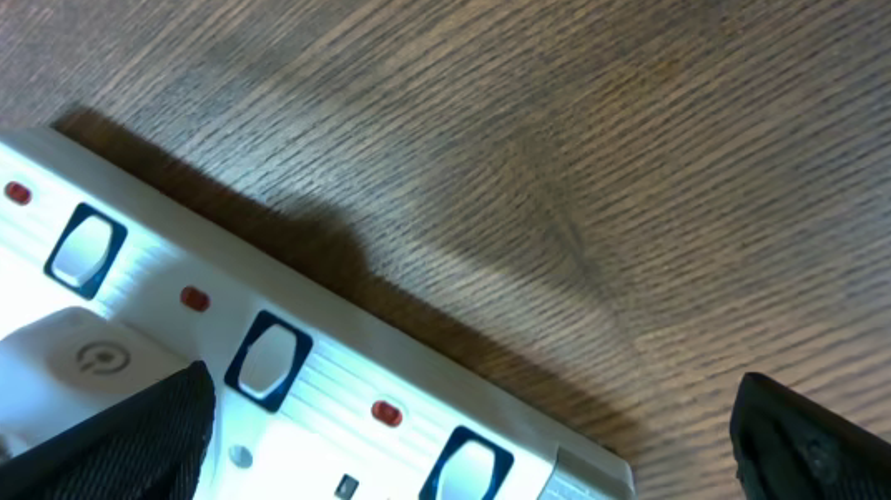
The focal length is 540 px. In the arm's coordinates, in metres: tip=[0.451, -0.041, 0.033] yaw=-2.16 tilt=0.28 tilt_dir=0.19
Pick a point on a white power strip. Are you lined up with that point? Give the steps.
White power strip: at (358, 417)
Where the gripper would land: (507, 299)
Offset right in the picture ≈ -0.031 m
Offset up in the picture ≈ -0.023 m
Picture right, in the arm's axes = (cos(yaw), sin(yaw)) = (cos(-2.16), sin(-2.16)) = (-0.556, -0.831)
Picture up, in the arm's axes = (-sin(yaw), cos(yaw)) = (0.831, -0.556)
Move = offset right × picture right + offset up × picture up = -0.031 × (-0.556, -0.831) + (-0.023) × (0.831, -0.556) = (-0.002, 0.039) m
Target = tip + move = (0.451, -0.041) + (-0.002, 0.039) = (0.449, -0.002) m
Length of the move = √((-0.002)² + 0.039²) = 0.039 m
Lined up (within 0.02 m)? 0.039 ≥ 0.02, so no
